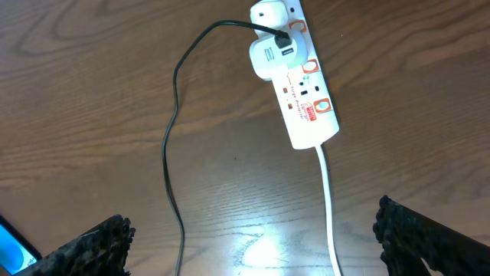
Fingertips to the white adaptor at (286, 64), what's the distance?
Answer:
Around 24.3 centimetres.
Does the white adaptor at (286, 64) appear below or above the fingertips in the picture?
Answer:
Above.
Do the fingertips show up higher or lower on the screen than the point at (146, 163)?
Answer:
Lower.
